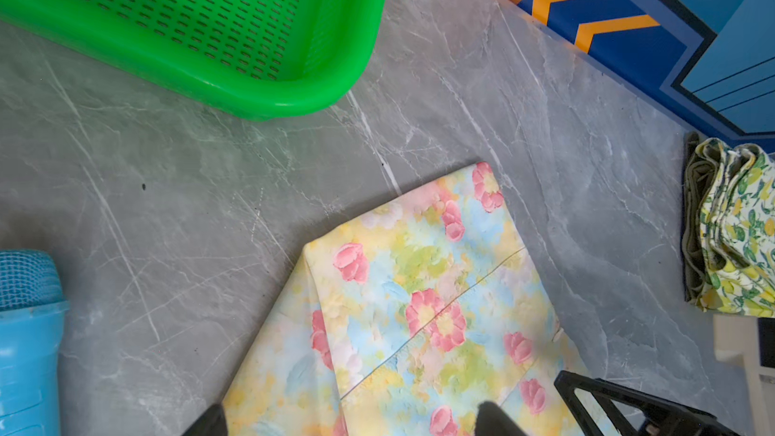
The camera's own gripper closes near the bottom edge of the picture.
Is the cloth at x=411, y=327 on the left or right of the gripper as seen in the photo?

right

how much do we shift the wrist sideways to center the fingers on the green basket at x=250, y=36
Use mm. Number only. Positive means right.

-84

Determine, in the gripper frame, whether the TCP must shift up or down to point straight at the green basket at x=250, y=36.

up

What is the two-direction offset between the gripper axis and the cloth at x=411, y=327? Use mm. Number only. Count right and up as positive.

[49, -104]

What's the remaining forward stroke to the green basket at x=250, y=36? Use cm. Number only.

23.5

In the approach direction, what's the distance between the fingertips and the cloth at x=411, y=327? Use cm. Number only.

15.8

